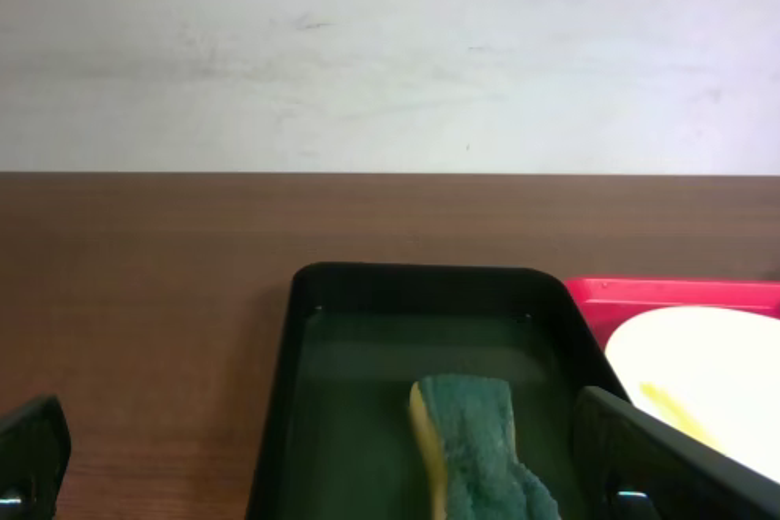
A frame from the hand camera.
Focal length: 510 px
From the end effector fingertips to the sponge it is 174 millimetres.
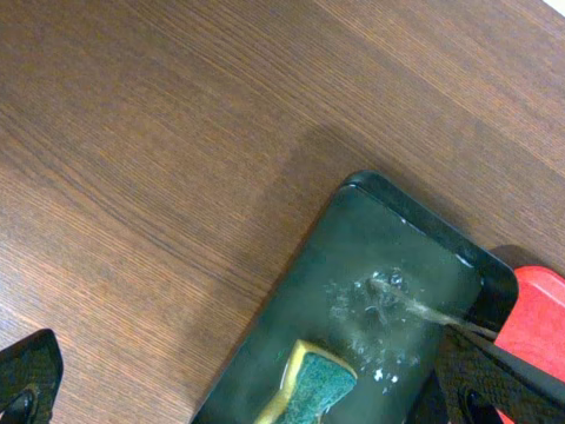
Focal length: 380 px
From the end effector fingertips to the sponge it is 249 millimetres.
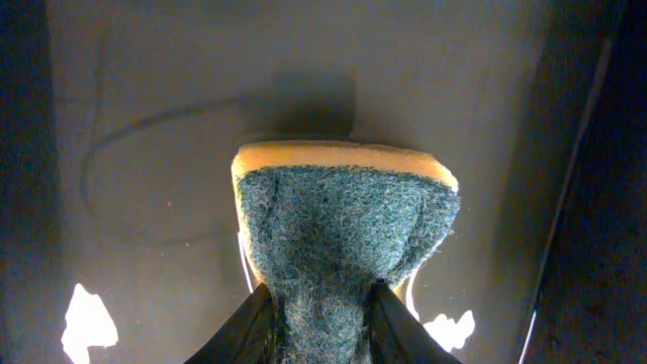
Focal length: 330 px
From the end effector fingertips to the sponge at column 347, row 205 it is 35 millimetres.
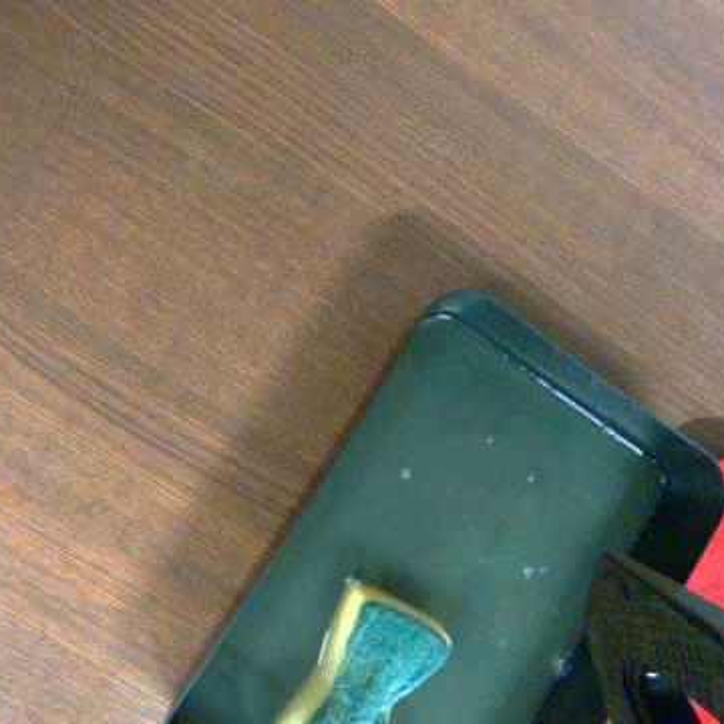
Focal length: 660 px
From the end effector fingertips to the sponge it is 248 millimetres.
